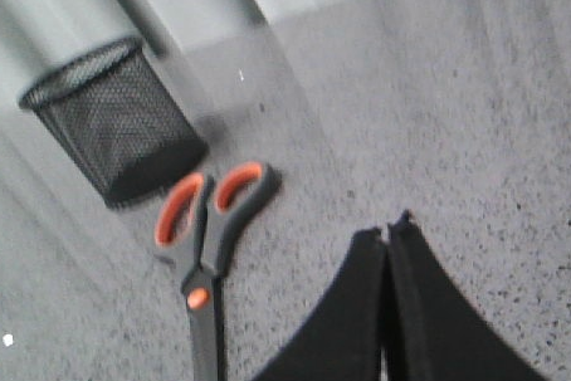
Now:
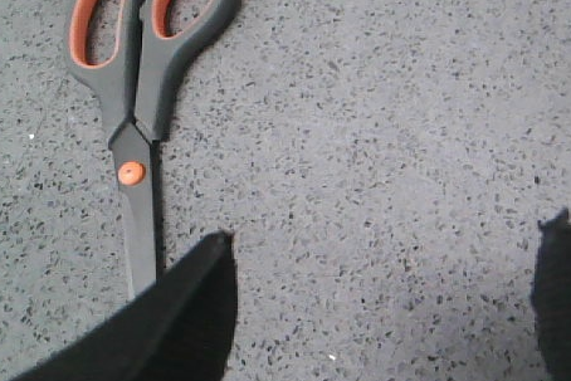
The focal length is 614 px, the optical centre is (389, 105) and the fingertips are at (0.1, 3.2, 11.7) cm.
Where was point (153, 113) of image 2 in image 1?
[215, 257]
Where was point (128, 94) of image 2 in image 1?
[196, 250]
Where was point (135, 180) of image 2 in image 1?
[201, 303]
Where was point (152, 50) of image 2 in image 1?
[215, 221]
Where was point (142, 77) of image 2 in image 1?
[207, 238]
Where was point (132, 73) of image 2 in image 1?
[200, 238]
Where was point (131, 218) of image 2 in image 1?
[197, 331]
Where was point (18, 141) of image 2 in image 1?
[112, 313]
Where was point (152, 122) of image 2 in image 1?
[215, 263]
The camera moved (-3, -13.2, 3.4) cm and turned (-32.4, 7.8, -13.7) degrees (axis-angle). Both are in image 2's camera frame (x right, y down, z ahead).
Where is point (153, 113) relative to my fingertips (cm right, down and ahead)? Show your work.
In image 1: (215, 257)
Lens distortion: small
Without the rotation = (215, 257) rotated by (32.4, -7.8, 13.7) degrees = (119, -162)
Disparity in y = -162 - 113 = -275 px
Pixels from centre = -162 - 105 = -267 px
Depth = (focal length * move down - pixels from centre * move ahead) / disparity = (614 * (-13.2) - (-267) * 3.4) / (-275) = (-8104.8 - (-907.8)) / (-275) = -7197 / (-275) = 26.2 cm
Right of the camera = (x - centre x) * depth / focal length = (153 - 389) * 26.2 / 614 = -10.1 cm
Down from the camera = (y - centre y) * depth / focal length = (113 - 105) * 26.2 / 614 = 0.3 cm
From the fingertips = (right, down, depth) - fingertips = (-10.1, 0.3, 26.2) - (0.1, 3.2, 11.7) = (-10.2, -2.9, 14.5) cm
If I closed now, would that point be between the fingertips? no
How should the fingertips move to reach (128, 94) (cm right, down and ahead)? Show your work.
In image 1: (196, 250)
Lens distortion: small
Without the rotation = (196, 250) rotated by (32.4, -7.8, 13.7) degrees = (97, -176)
Disparity in y = -176 - 94 = -270 px
Pixels from centre = -176 - 105 = -281 px
Depth = (focal length * move down - pixels from centre * move ahead) / disparity = (614 * (-13.2) - (-281) * 3.4) / (-270) = (-8104.8 - (-955.4)) / (-270) = -7149.4 / (-270) = 26.5 cm
Right of the camera = (x - centre x) * depth / focal length = (128 - 389) * 26.5 / 614 = -11.3 cm
Down from the camera = (y - centre y) * depth / focal length = (94 - 105) * 26.5 / 614 = -0.5 cm
From the fingertips = (right, down, depth) - fingertips = (-11.3, -0.5, 26.5) - (0.1, 3.2, 11.7) = (-11.4, -3.7, 14.8) cm
If I closed now, would that point be between the fingertips? no
